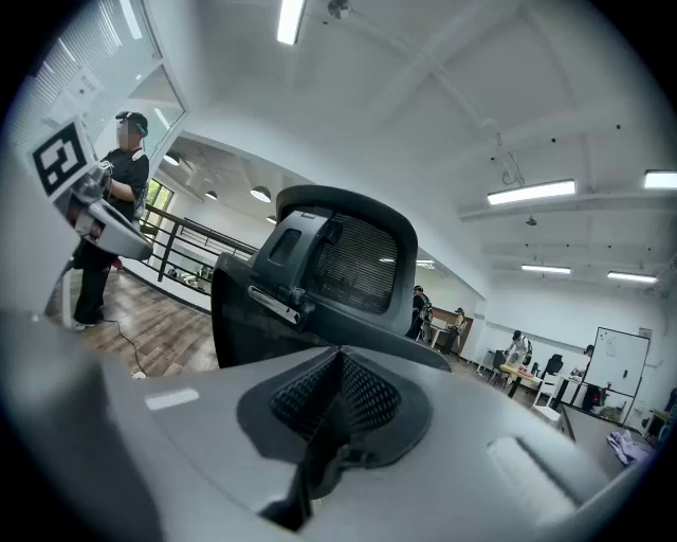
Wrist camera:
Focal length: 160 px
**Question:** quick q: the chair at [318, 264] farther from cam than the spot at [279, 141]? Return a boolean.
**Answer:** False

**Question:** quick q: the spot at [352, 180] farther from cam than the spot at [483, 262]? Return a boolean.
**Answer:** False

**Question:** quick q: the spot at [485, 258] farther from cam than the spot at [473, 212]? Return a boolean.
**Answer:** True

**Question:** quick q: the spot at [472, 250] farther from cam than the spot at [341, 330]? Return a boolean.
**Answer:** True

